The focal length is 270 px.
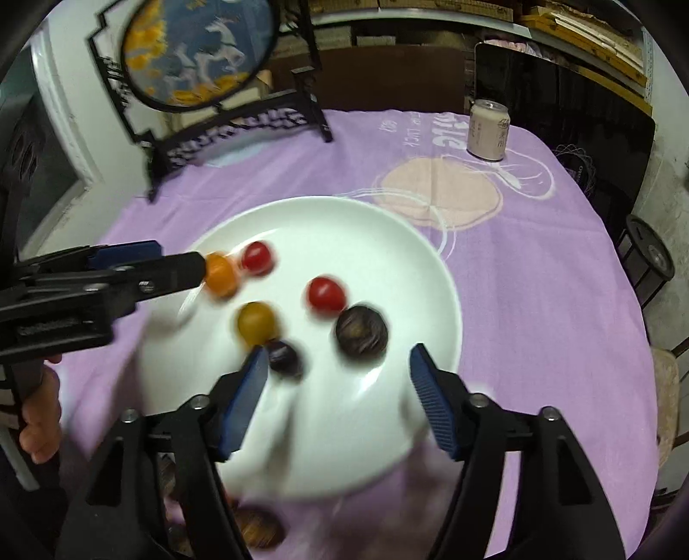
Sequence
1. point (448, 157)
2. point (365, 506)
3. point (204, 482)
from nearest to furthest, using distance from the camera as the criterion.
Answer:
point (204, 482) < point (365, 506) < point (448, 157)

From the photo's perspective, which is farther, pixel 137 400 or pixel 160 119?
pixel 160 119

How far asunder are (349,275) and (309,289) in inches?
1.85

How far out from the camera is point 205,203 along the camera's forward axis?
360mm

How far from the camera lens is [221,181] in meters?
0.40

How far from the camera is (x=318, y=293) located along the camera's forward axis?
190mm

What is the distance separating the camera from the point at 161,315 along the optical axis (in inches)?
7.99

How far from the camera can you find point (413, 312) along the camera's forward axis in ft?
0.63

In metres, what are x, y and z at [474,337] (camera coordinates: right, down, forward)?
(0.102, 0.043, 0.181)

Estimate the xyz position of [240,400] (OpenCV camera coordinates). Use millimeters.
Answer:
(-35, 42, 81)

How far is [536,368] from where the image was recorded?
154mm

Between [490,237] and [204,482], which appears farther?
[490,237]

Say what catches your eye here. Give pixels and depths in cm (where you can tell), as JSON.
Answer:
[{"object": "grape", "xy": [283, 357], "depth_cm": 16.2}, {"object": "pale can", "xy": [488, 129], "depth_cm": 29.7}, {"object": "black stand", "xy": [198, 56]}, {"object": "white plate", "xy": [387, 224], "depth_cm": 22.8}, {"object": "plum", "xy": [360, 330], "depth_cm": 17.1}]

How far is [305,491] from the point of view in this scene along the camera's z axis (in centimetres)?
11.0

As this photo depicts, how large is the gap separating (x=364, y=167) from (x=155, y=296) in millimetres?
323

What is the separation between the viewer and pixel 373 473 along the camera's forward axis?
113 mm

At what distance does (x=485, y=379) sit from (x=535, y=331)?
6.4 cm
